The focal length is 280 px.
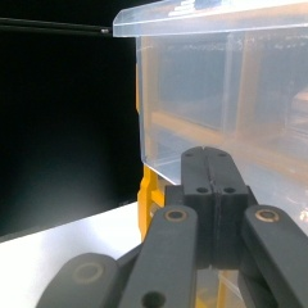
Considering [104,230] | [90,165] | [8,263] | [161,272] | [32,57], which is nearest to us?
[161,272]

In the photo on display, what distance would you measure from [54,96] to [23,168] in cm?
31.6

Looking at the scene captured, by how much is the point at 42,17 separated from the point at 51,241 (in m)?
0.936

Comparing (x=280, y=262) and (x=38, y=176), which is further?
(x=38, y=176)

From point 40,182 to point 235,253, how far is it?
1.257 m

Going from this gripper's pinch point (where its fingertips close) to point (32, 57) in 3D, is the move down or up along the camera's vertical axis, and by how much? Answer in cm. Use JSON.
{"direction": "up", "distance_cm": 36.8}

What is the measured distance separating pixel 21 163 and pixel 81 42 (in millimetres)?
546

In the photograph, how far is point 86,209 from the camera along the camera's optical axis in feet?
4.592

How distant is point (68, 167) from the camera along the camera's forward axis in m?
1.280

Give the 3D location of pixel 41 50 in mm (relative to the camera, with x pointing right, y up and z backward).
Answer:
(-421, 391, -1091)

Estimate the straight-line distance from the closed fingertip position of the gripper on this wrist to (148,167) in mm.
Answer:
226

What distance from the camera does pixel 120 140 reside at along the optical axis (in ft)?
4.558

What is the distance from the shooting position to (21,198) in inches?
47.55

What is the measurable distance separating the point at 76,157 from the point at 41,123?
21.1 cm

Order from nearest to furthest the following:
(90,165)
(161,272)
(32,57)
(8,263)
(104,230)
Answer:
(161,272) < (8,263) < (104,230) < (32,57) < (90,165)

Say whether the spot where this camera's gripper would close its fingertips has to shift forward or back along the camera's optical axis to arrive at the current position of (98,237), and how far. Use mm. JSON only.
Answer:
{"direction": "forward", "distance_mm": 332}

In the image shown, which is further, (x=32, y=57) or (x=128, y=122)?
(x=128, y=122)

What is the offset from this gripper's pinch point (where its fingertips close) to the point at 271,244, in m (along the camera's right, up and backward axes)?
(0.006, -0.013, 0.053)

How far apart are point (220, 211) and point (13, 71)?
115.0cm

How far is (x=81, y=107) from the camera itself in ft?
4.056

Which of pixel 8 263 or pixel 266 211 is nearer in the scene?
pixel 266 211

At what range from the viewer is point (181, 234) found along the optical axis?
6.4 cm

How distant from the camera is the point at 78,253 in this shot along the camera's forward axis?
1.346ft

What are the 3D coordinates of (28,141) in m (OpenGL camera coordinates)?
(-0.493, 0.048, -1.154)

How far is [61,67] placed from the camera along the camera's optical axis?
1146 mm

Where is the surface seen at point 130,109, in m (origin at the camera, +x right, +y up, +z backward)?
(-0.112, 0.216, -1.377)

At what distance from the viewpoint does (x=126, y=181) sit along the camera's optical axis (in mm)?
1473
